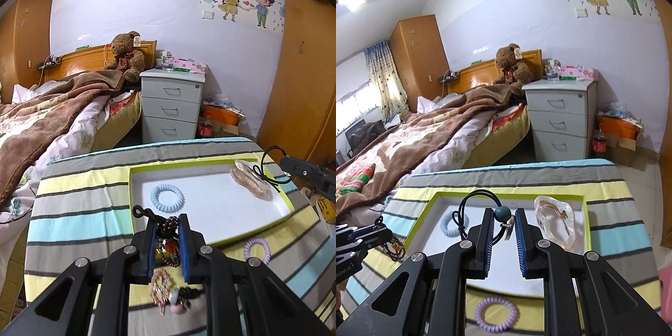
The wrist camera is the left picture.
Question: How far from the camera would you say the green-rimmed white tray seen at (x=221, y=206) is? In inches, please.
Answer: around 10.0 inches

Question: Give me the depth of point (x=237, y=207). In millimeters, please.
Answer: around 254 millimeters

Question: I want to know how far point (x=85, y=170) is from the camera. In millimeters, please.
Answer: around 297 millimeters

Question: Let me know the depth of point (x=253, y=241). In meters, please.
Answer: around 0.201 meters

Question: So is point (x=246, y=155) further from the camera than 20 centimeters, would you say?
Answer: yes

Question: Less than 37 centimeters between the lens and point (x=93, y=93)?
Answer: no

